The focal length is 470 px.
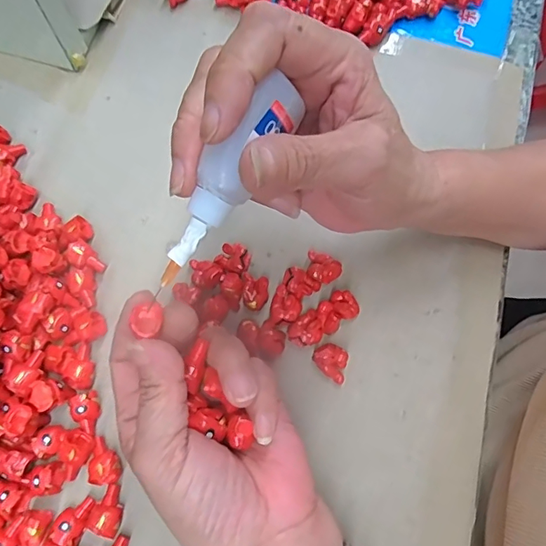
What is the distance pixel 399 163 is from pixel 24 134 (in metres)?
0.281

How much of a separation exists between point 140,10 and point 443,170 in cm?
28.4

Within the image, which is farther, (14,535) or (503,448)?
(503,448)

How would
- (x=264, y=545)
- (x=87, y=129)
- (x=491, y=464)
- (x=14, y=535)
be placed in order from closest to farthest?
1. (x=264, y=545)
2. (x=14, y=535)
3. (x=491, y=464)
4. (x=87, y=129)

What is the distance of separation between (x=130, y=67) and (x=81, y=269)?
0.161 meters

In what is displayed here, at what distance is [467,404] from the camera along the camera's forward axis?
28.8 centimetres

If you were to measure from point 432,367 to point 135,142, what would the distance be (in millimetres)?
248

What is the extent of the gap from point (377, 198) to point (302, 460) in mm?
127

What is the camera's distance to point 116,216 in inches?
12.35

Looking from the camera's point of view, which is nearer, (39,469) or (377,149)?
(377,149)

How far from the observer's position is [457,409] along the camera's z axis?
286 millimetres

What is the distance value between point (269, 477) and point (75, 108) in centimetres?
29.0

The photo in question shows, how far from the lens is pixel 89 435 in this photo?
0.268 metres

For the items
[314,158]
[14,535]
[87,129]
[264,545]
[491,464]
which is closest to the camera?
[314,158]

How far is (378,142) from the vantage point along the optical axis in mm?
181

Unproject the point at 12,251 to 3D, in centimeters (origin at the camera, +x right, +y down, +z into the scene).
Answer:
(-16.1, -1.3, 29.0)

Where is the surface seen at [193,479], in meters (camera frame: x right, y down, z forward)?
(-0.032, 0.084, 0.191)

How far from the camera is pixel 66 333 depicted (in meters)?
0.285

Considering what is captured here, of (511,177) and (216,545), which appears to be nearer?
(216,545)

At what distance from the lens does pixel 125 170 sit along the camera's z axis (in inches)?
12.64

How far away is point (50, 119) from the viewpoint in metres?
0.345

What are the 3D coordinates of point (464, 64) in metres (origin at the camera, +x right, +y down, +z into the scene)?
(0.147, -0.160, 0.360)

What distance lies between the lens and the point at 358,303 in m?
0.295
